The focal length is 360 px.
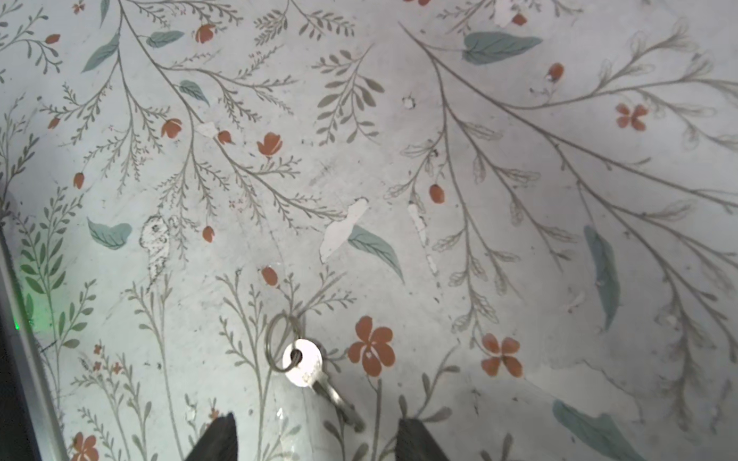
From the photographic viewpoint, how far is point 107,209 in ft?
0.539

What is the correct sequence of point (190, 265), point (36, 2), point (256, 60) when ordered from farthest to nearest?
point (36, 2) → point (256, 60) → point (190, 265)

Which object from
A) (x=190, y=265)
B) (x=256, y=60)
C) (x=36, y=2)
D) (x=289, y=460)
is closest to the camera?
(x=289, y=460)

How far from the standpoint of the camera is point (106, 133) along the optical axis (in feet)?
0.582

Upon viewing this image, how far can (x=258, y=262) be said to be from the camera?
0.499 feet

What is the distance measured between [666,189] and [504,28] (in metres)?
0.090

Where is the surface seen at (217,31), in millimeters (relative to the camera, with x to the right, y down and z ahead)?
(-85, -104, 190)

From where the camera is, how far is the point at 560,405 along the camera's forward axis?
13.2 cm

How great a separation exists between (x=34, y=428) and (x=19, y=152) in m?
0.142

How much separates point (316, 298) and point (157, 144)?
0.115m

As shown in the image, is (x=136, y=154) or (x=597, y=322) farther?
(x=136, y=154)

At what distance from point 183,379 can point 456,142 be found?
5.91 inches

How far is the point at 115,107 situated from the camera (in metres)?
0.182

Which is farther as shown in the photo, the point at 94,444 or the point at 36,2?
the point at 36,2

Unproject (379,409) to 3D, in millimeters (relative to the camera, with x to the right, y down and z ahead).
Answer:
(3, 62, 134)

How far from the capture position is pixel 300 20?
0.614 ft

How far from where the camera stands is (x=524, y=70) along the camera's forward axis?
169 millimetres

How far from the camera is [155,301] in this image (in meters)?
0.150

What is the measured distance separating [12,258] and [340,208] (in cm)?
17.4

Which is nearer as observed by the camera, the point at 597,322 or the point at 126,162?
the point at 597,322

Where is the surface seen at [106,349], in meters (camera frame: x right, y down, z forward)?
(-0.119, 0.050, 0.145)

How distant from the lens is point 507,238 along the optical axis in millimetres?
149

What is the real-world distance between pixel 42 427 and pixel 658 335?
0.801ft
